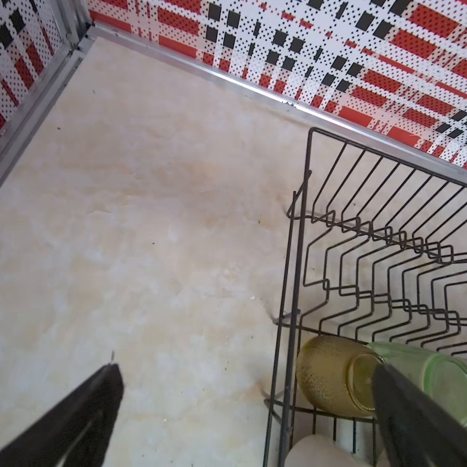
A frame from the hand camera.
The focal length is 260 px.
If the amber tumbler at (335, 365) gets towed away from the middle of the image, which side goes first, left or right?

right

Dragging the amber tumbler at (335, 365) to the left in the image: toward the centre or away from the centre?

toward the centre

